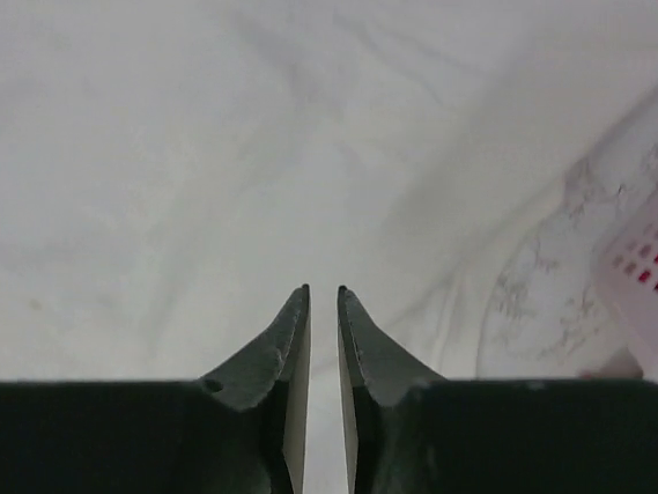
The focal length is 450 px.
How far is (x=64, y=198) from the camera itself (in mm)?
231

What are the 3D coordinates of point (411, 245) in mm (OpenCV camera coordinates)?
(45, -1, 246)

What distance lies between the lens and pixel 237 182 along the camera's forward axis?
0.23 m

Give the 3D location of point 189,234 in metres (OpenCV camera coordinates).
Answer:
(-0.074, -0.007, 0.240)

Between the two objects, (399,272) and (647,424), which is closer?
(647,424)

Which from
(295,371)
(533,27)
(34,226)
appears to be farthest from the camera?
(34,226)

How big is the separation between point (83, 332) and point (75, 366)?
24 mm

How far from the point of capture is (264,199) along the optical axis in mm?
235

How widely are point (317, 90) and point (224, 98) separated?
0.04 meters

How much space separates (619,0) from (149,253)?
26.4 cm

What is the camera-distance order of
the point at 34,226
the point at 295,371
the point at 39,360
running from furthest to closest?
the point at 39,360, the point at 34,226, the point at 295,371

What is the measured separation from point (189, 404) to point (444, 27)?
218 millimetres

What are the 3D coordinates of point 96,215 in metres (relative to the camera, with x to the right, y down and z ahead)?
(-0.121, -0.016, 0.235)

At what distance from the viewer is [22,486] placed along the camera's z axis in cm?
3.0

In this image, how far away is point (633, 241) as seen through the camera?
246 mm

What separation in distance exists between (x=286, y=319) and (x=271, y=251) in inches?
5.21

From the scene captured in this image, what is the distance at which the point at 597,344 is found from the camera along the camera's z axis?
0.27 metres

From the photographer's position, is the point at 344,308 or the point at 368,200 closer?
the point at 344,308

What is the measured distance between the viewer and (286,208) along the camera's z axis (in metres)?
0.24

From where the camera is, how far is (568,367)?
0.28 metres

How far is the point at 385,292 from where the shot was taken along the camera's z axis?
10.03 inches

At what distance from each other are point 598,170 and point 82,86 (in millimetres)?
263

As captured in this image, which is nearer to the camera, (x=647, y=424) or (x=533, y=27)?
(x=647, y=424)
